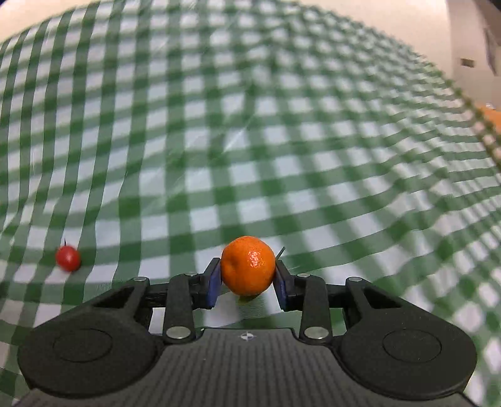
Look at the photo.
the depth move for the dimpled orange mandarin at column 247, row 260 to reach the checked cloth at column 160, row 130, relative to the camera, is farther
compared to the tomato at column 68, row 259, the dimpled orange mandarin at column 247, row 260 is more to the right in this shot.
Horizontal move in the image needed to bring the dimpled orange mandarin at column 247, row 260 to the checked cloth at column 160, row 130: left.
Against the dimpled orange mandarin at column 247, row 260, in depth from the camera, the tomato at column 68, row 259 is farther.
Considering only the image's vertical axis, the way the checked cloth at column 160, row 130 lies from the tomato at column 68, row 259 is up.
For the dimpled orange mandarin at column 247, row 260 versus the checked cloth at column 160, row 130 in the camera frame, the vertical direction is down.
